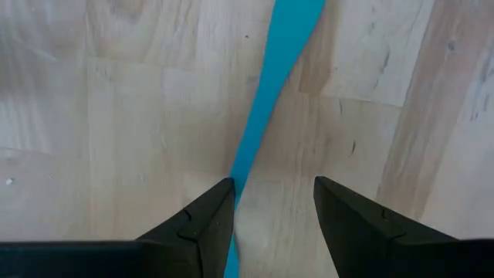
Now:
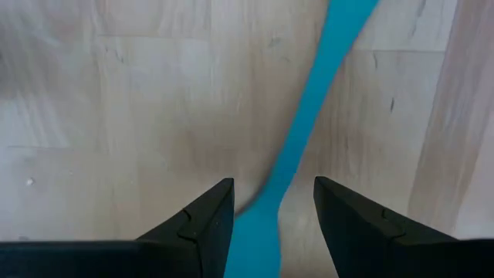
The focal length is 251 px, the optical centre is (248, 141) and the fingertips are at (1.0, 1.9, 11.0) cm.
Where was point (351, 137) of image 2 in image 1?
[314, 172]
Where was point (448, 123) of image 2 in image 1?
[402, 170]
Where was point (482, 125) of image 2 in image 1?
[431, 174]
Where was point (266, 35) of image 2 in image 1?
[244, 73]
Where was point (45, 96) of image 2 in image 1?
[34, 102]
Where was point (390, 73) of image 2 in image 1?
[353, 120]
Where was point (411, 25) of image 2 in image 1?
[374, 80]
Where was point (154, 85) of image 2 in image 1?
[138, 104]
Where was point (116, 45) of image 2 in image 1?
[106, 66]
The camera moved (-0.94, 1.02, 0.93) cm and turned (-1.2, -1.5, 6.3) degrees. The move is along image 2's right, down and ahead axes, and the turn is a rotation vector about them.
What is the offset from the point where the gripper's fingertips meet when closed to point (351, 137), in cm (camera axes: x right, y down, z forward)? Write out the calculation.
Same point in image 1: (314, 172)
Lens distortion: small
With the camera's turn undone = (314, 172) rotated by (1.2, 1.5, -6.3) degrees = (324, 159)
Parallax in x = 324 - 351 = -27 px
Pixels from centre = 324 - 248 = 76 px
Depth = (focal length * move right - pixels from centre * move ahead) / parallax = (251 * (-0.94) - 76 * 0.93) / (-27) = (-235.94 - 70.68) / (-27) = -306.62 / (-27) = 11.4 cm
Right of the camera = (x - centre x) * depth / focal length = (351 - 248) * 11.4 / 251 = 4.7 cm
Down from the camera = (y - centre y) * depth / focal length = (137 - 141) * 11.4 / 251 = -0.2 cm
From the fingertips = (right, down, depth) - fingertips = (4.7, -0.2, 11.4) - (1.0, 1.9, 11.0) = (3.7, -2.1, 0.4) cm
Between the fingers? maybe
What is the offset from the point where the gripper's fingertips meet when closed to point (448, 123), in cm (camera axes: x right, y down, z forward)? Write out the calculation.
Same point in image 1: (402, 170)
Lens distortion: small
With the camera's turn undone = (402, 170) rotated by (1.2, 1.5, -6.3) degrees = (413, 147)
Parallax in x = 413 - 448 = -35 px
Pixels from centre = 413 - 248 = 165 px
Depth = (focal length * move right - pixels from centre * move ahead) / parallax = (251 * (-0.94) - 165 * 0.93) / (-35) = (-235.94 - 153.45) / (-35) = -389.39 / (-35) = 11.1 cm
Right of the camera = (x - centre x) * depth / focal length = (448 - 248) * 11.1 / 251 = 8.8 cm
Down from the camera = (y - centre y) * depth / focal length = (123 - 141) * 11.1 / 251 = -0.8 cm
From the fingertips = (right, down, depth) - fingertips = (8.8, -0.8, 11.1) - (1.0, 1.9, 11.0) = (7.8, -2.7, 0.1) cm
Between the fingers? no
